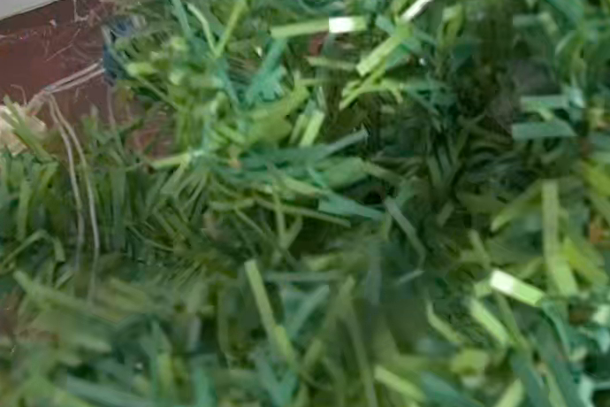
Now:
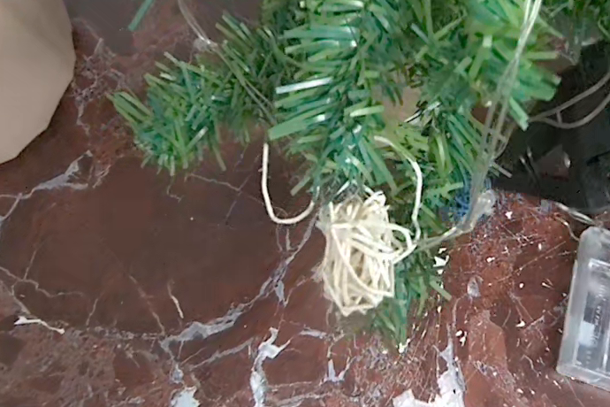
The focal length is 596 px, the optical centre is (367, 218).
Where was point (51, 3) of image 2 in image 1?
out of view
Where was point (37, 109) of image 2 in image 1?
out of view
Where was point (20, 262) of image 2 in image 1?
out of view
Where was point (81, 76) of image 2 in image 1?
out of view
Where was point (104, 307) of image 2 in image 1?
out of view
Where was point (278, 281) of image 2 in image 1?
out of view
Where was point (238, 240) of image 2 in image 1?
out of view
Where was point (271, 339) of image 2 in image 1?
out of view
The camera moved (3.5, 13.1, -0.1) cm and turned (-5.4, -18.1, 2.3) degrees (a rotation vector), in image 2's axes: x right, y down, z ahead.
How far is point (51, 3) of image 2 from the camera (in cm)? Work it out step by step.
In image 1: out of view, so can't triangulate
Depth ≈ 33.1 cm
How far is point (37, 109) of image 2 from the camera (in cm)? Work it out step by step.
In image 1: out of view, so can't triangulate
Depth ≈ 34.2 cm
